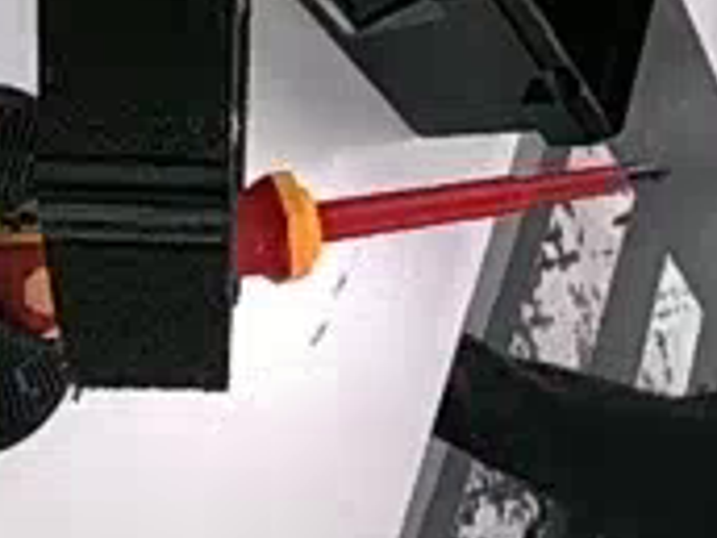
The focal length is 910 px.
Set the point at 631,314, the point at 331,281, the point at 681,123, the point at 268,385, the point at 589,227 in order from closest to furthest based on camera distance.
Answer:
1. the point at 268,385
2. the point at 331,281
3. the point at 589,227
4. the point at 631,314
5. the point at 681,123

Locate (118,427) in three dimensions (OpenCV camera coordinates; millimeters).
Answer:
(-119, 78, 449)

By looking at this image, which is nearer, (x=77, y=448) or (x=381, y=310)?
(x=77, y=448)

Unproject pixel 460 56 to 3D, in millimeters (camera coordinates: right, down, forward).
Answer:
(59, -124, 527)

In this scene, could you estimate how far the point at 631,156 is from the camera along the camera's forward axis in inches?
108.70

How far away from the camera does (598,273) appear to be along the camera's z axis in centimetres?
257.3

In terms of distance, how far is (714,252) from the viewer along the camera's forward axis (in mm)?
3337

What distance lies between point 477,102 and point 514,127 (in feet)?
0.099

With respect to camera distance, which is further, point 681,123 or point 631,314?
point 681,123

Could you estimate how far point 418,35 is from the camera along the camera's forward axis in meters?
0.526

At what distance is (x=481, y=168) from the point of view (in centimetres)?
70.2

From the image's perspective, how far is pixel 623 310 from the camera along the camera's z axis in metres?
2.711

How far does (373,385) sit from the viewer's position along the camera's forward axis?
0.601m

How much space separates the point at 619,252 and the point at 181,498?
236.9cm

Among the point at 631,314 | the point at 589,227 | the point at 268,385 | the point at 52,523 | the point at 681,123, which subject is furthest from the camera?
the point at 681,123

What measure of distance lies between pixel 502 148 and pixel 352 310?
8.69 inches

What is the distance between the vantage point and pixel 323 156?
0.563 m

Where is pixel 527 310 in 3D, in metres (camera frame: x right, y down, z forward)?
(0.421, 0.104, 2.259)

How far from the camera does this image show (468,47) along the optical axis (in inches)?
20.38

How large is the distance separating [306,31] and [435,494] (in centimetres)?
153.8

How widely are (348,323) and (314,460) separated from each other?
89 mm

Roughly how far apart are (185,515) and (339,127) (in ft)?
0.832
